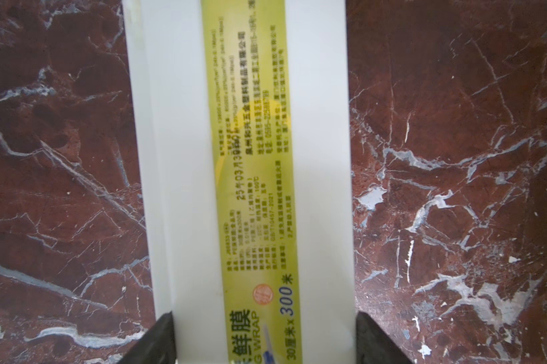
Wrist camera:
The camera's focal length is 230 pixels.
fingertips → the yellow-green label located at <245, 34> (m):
0.11
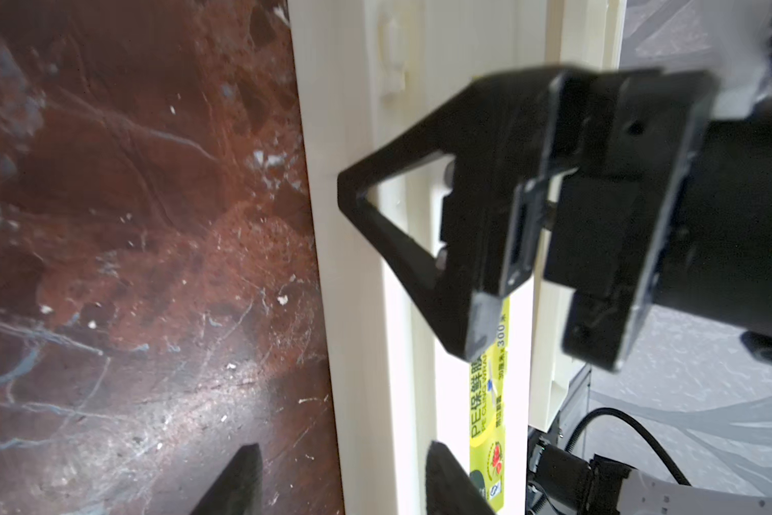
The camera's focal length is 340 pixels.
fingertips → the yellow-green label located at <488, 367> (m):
0.11
